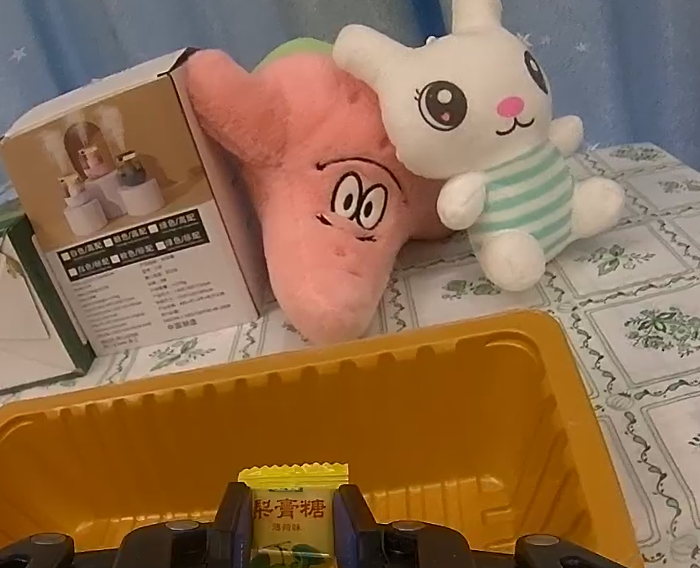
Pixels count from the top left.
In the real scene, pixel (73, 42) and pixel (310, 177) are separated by 50.0 centimeters, point to point.
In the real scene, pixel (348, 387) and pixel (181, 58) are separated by 26.8 centimeters, point to point.
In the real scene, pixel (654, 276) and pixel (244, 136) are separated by 27.6 centimeters, point to point.
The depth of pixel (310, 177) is 38.9 centimeters.
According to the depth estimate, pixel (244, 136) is 38.4 centimeters from the camera.
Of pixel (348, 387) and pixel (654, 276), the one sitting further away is pixel (654, 276).
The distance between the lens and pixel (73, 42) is 68.2 centimeters.
